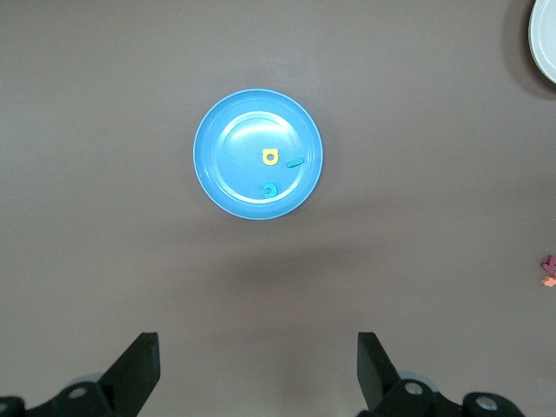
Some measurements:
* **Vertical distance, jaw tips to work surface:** 39.4 centimeters.
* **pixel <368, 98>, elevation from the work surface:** 0.0 centimeters.
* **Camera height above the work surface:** 54.3 centimeters.
